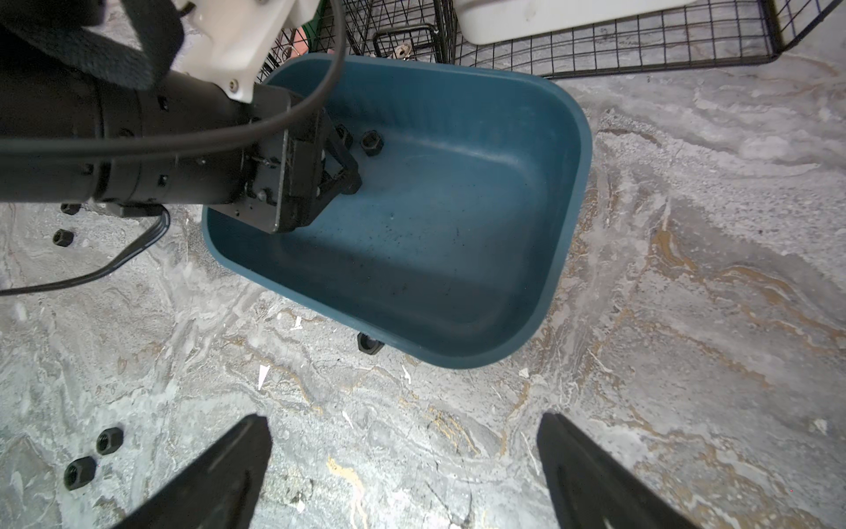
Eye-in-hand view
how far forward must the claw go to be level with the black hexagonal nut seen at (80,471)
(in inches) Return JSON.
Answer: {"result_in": 3.7}
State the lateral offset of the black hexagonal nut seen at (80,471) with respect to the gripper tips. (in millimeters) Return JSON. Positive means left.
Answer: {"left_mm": 295}
